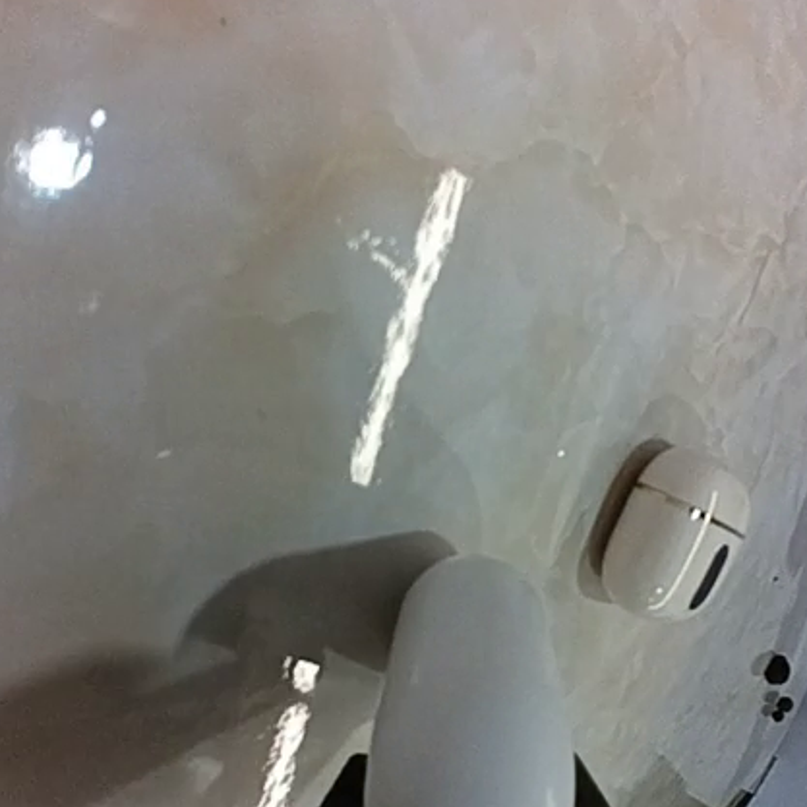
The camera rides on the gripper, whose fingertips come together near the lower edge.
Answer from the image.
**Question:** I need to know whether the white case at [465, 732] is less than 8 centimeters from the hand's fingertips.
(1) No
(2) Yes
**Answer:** (2) Yes

